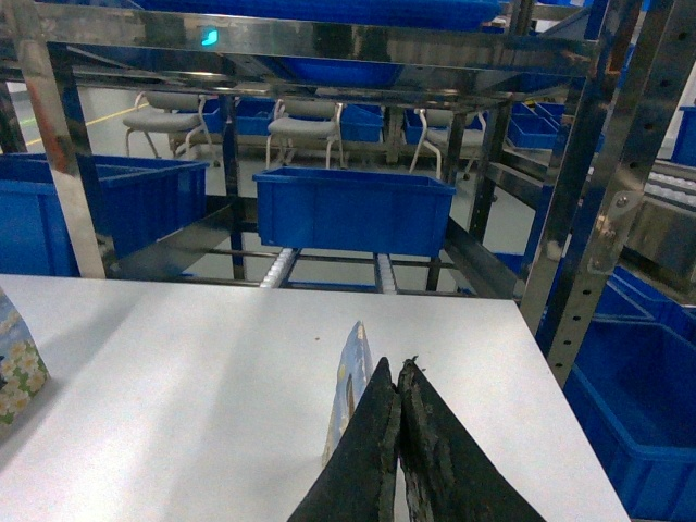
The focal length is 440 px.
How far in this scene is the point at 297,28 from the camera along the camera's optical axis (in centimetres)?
46.7

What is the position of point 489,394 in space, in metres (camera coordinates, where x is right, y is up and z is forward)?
(0.146, -0.136, 0.482)

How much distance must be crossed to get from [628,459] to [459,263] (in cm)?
50.8

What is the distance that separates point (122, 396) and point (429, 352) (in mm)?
343

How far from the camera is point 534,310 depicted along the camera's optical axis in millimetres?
654

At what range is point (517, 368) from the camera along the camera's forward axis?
1.709ft

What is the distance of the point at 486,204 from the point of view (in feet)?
4.057

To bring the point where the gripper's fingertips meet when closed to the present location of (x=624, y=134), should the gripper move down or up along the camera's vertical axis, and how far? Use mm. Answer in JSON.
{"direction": "up", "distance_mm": 199}

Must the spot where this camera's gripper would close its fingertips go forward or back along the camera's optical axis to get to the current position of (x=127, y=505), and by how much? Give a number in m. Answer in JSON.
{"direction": "forward", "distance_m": 0.249}

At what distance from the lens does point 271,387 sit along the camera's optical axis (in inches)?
18.50

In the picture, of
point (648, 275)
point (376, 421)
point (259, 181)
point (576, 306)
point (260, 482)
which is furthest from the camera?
point (259, 181)

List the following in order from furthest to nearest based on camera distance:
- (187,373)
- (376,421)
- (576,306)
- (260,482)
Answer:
(576,306) > (187,373) > (260,482) > (376,421)

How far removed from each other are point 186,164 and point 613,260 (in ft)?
3.343

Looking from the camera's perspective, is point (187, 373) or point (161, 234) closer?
point (187, 373)

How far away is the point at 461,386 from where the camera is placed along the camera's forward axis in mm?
490

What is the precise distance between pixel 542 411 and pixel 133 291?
0.546 m

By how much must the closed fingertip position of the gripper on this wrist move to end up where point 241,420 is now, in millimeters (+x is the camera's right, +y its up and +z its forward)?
(-123, -125, 328)

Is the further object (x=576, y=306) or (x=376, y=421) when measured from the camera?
(x=576, y=306)

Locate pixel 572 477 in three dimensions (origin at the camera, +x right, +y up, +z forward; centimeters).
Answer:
(19.6, -18.9, 39.7)

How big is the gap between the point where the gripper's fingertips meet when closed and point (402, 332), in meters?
0.475

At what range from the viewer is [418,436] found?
0.246ft

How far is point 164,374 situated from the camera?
1.564 feet

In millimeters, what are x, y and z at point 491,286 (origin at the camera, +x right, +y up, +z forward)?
(272, -31, 890)

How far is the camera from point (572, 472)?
1.317 feet

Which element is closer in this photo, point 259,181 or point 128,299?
point 128,299

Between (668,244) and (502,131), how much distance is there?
2.208 ft

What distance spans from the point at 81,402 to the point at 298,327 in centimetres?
24.6
